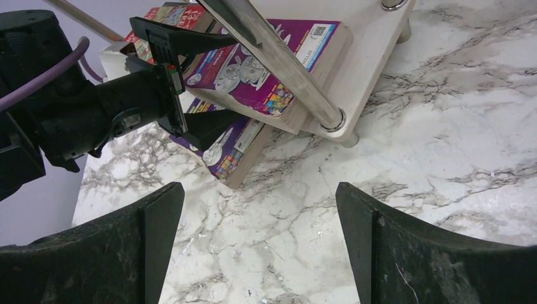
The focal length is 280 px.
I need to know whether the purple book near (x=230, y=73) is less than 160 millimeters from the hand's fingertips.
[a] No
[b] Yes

a

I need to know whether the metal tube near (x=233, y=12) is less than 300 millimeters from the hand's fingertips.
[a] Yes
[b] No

a

